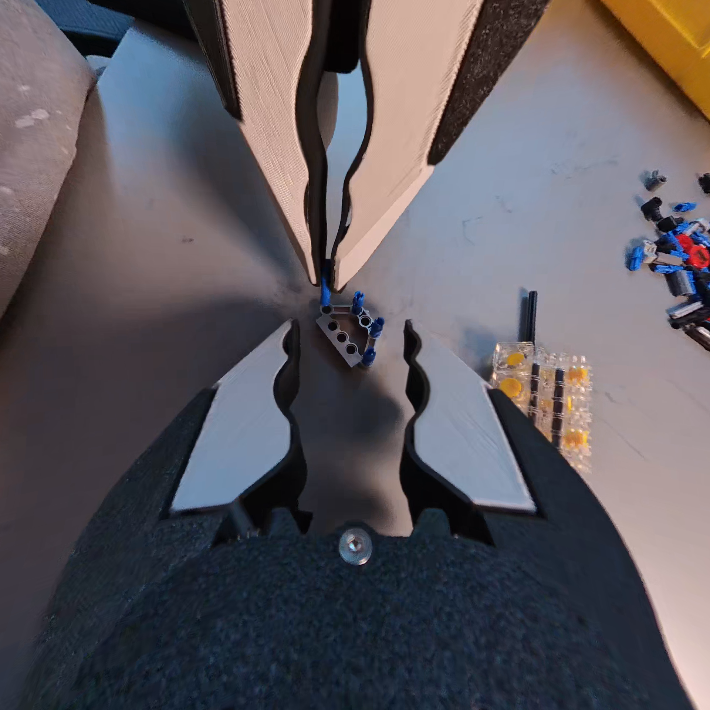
Prompt: The spot at 351,131 further away than the spot at 439,304?
Response: Yes.

Prompt: Give the depth of the spot at 441,119 relative to the camera. Use centimetres. Round it.
Response: Approx. 8 centimeters.

Prompt: Between the spot at 461,196 and the spot at 53,483, how far is it, in centimetres? Round it.
Response: Approx. 27 centimeters.

Prompt: The spot at 461,196 or the spot at 53,483, farther from camera?
Response: The spot at 461,196.

Prompt: Which object has the greater depth, the spot at 24,314 or the spot at 180,116?
Response: The spot at 180,116.

Prompt: How far is the spot at 441,119 away from the spot at 439,304, in centimetres? Round it.
Response: Approx. 11 centimeters.

